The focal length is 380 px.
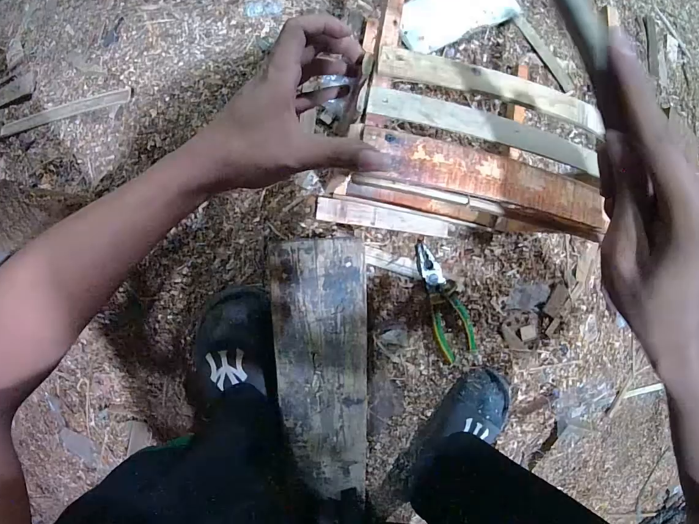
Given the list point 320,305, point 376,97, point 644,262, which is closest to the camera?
point 644,262

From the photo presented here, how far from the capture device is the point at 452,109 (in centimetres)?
24.3

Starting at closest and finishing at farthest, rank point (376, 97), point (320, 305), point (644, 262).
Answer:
point (644, 262) → point (376, 97) → point (320, 305)

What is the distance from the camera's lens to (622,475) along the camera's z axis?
579mm

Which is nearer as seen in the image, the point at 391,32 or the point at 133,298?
the point at 391,32

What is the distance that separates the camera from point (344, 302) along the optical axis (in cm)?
44.2

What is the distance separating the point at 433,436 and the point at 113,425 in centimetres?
53.3

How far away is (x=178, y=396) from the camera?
0.51 meters

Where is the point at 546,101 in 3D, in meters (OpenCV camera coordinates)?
(0.156, -0.128, 0.248)

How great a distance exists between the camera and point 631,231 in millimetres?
144

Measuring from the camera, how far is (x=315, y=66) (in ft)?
0.92

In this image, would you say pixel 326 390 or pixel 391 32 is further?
pixel 326 390

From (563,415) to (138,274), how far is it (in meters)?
0.69

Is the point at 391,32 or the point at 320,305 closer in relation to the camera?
the point at 391,32

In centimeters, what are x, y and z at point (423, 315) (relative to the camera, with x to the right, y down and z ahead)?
(10.4, 7.4, 51.4)

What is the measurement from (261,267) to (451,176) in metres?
0.31

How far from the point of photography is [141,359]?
49.2 cm

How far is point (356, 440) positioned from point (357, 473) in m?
0.06

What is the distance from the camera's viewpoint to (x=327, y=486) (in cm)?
46.8

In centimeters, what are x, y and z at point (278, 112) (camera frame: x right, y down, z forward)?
(-4.4, -9.7, 22.5)

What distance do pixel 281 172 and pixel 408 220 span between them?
284 mm

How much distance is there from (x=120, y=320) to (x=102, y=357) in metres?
0.10

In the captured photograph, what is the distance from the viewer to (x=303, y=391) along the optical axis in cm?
45.0
